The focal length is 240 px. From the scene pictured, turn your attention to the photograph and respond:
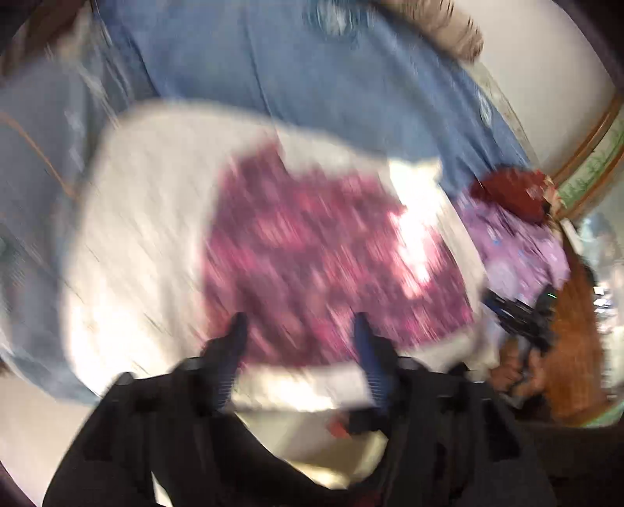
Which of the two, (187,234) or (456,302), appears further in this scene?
(456,302)

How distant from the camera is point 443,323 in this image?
0.355 metres

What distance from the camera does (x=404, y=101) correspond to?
49.1 cm

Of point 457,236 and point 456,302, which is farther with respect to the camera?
point 457,236

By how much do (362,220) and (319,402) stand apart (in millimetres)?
252

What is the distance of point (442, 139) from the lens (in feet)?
1.820

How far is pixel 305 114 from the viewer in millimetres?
479

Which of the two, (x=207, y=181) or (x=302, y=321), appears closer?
(x=302, y=321)

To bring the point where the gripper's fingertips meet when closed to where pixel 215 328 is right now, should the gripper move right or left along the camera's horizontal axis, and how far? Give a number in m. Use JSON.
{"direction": "left", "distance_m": 0.083}

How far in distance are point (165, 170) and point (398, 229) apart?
368 mm

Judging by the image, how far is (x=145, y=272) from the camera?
0.680 ft

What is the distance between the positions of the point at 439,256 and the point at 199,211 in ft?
1.324

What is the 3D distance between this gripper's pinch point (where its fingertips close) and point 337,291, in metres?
0.140

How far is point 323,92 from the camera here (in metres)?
0.455

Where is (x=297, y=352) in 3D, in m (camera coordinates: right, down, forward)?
(-0.005, 0.096, 0.224)

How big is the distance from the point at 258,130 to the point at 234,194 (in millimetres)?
213

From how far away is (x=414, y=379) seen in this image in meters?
0.072

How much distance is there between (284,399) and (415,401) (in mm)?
196

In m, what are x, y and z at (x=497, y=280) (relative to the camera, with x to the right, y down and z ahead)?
(0.514, 0.065, 0.475)

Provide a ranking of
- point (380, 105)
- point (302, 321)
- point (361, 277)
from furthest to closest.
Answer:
1. point (380, 105)
2. point (361, 277)
3. point (302, 321)

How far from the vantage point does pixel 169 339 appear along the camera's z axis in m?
0.189

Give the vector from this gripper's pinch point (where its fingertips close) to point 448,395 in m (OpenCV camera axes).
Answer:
(0.051, 0.014, -0.070)

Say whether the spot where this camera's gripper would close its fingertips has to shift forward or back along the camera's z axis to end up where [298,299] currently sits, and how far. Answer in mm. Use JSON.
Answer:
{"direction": "forward", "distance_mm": 114}

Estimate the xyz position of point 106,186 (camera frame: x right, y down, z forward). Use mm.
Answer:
(-254, -90, 225)

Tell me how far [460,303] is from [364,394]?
0.266m

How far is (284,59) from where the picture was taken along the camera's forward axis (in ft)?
1.275

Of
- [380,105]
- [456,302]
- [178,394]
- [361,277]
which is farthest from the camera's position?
[380,105]
